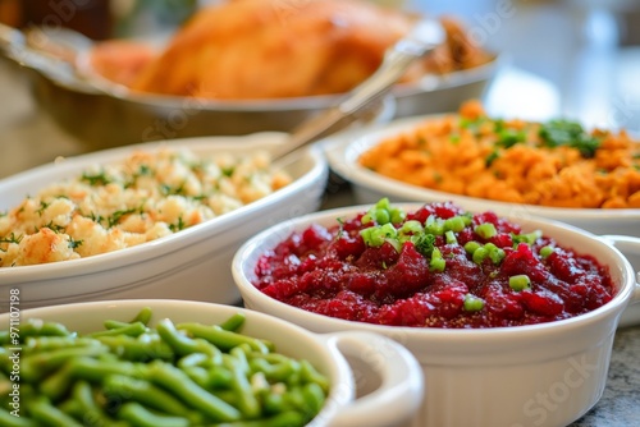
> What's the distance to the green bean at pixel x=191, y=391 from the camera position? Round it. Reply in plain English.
Somewhere near 22 inches.
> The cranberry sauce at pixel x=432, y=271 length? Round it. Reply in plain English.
Roughly 7 inches.
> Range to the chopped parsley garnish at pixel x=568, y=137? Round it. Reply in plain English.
I'd say 34 inches.
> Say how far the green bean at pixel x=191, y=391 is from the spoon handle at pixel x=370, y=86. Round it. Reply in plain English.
It comes to 17 inches.
